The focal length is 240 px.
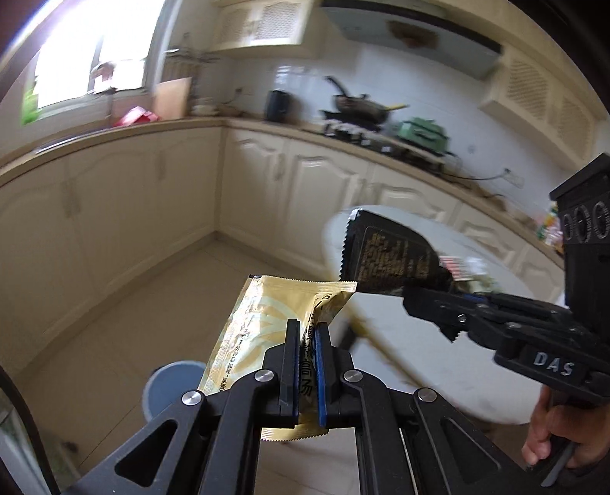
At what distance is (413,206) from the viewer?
1.033 metres

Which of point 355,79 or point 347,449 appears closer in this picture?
point 347,449

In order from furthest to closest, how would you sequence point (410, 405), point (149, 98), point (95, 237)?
point (149, 98)
point (95, 237)
point (410, 405)

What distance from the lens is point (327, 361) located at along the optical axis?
0.262 ft

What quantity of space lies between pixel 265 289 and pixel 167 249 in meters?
1.330

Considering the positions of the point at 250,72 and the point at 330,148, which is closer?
the point at 330,148

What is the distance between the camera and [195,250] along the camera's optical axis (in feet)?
4.815

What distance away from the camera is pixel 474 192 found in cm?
124.5

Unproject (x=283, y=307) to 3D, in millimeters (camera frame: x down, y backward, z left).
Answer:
(31, -123, 11)

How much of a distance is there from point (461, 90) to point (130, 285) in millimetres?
2228

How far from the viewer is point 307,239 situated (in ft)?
4.502

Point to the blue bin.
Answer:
(170, 387)

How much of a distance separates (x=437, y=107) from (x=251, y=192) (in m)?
1.289

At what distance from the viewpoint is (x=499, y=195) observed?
1201 millimetres

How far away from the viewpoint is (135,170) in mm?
844

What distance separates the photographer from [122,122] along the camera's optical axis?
38.84 inches

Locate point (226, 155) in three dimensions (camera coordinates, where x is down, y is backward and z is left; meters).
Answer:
(-0.571, -1.374, 0.473)

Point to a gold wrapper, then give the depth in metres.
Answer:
[262, 329], 0.114 metres

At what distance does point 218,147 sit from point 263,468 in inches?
60.20
